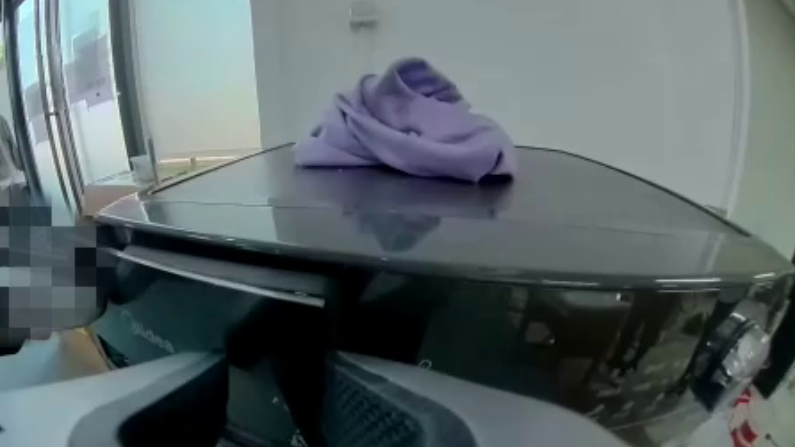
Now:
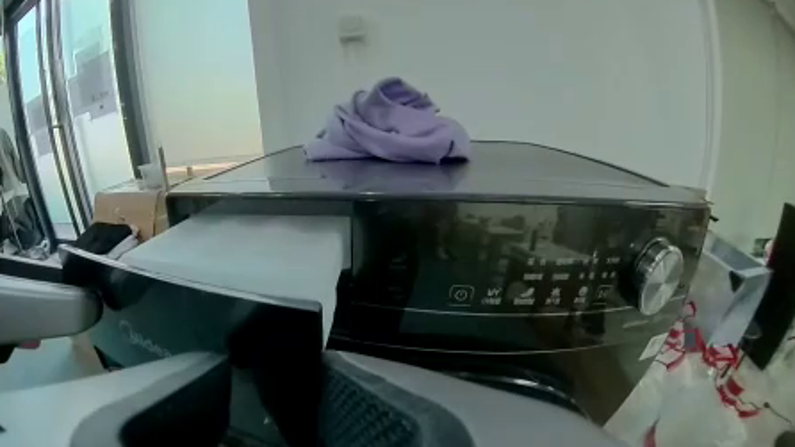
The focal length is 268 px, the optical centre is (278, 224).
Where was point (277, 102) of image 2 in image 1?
[277, 92]
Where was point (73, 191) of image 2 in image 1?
[69, 180]
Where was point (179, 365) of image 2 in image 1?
on the gripper
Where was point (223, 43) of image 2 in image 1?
[224, 28]
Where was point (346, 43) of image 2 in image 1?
[357, 28]
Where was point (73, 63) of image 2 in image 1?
[71, 48]
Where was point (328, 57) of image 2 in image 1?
[336, 44]
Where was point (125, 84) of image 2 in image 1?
[122, 70]
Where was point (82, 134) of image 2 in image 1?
[79, 122]
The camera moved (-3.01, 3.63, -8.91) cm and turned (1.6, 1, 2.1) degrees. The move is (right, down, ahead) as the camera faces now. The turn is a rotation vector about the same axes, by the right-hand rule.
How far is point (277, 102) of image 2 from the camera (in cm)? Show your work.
In image 1: (277, 92)
Lens distortion: too large to triangulate
Depth ≈ 95.2 cm
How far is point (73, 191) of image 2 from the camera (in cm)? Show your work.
In image 1: (69, 180)
Lens distortion: too large to triangulate
Depth ≈ 186.6 cm
